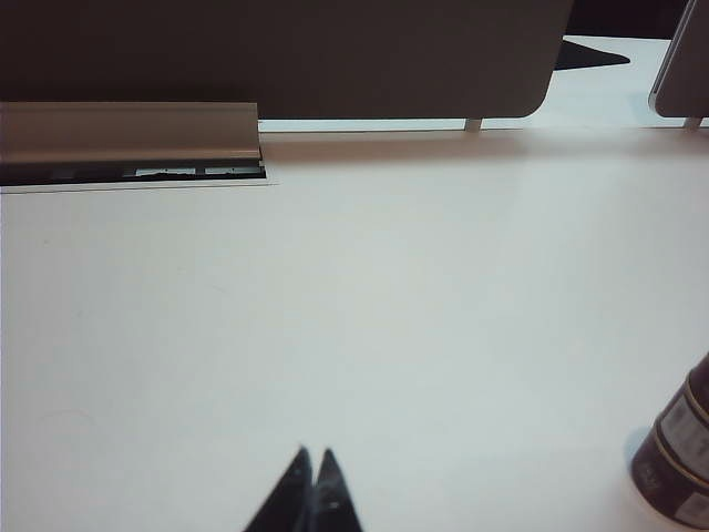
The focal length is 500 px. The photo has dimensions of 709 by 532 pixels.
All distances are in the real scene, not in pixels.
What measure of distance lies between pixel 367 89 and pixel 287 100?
107 millimetres

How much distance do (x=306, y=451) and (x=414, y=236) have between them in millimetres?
260

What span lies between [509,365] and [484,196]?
10.58 inches

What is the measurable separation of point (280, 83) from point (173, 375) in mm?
432

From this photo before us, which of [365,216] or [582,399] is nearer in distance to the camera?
[582,399]

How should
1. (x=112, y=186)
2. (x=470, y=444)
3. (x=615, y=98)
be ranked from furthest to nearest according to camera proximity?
(x=615, y=98) > (x=112, y=186) > (x=470, y=444)

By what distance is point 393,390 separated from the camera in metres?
0.333

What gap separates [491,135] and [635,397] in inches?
19.34

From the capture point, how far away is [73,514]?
0.825ft

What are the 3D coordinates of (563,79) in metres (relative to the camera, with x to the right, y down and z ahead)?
(0.416, -0.392, 1.054)

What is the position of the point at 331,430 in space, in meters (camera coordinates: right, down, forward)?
(-0.019, 0.099, 0.304)

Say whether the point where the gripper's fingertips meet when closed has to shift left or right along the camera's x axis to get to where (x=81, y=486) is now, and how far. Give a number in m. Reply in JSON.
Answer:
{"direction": "left", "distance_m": 0.139}

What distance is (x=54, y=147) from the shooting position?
0.587 metres

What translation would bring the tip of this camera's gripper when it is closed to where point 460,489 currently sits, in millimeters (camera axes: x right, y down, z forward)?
(63, 85, 185)

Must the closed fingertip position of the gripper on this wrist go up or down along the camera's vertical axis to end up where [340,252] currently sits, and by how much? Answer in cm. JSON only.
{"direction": "up", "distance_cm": 5.2}

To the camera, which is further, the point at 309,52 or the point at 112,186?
the point at 309,52

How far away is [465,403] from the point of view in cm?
32.9

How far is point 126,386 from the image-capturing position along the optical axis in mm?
320

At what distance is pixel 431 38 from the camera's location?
647mm

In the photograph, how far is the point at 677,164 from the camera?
71.0 centimetres

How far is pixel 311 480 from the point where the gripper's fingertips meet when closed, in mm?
200

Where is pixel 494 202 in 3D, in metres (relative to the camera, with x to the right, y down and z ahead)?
(0.148, -0.074, 0.571)

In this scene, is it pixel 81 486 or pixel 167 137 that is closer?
pixel 81 486

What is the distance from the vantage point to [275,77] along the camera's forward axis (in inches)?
24.81

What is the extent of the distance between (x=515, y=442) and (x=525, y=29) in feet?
1.871

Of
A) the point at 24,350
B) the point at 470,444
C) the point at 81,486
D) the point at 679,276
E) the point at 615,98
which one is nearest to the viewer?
the point at 81,486

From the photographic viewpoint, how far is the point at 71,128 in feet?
1.904
